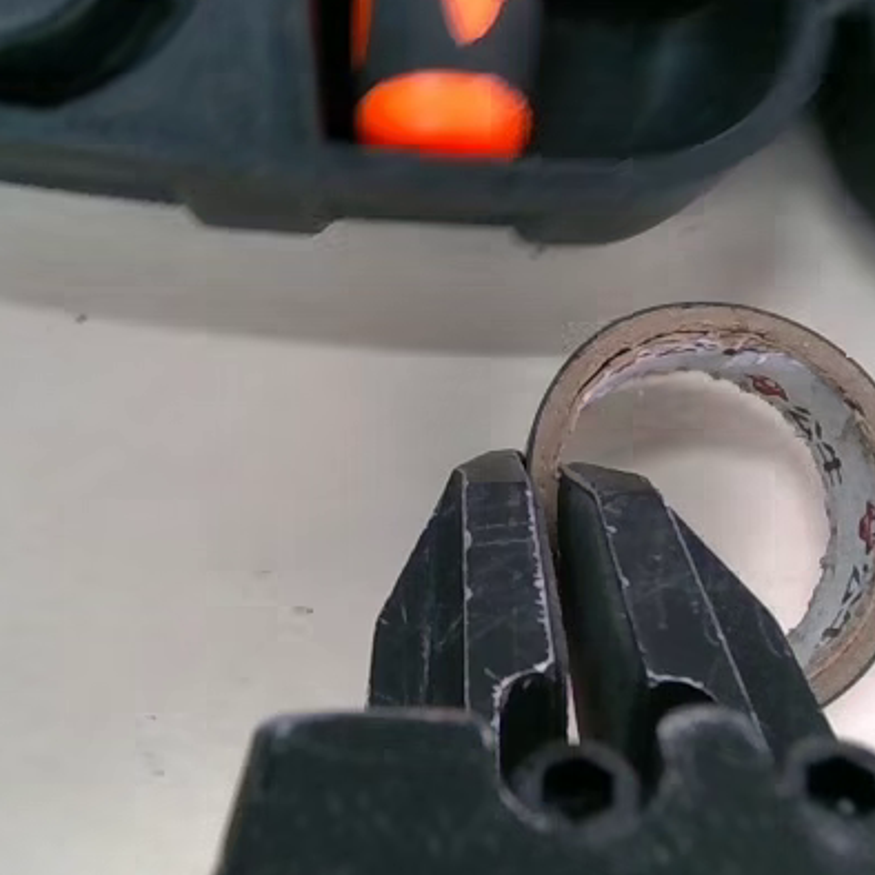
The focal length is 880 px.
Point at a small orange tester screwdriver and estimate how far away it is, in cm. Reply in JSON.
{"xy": [449, 3], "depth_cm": 11.0}
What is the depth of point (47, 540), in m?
0.115
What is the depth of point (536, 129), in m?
0.127
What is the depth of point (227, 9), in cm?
10.4
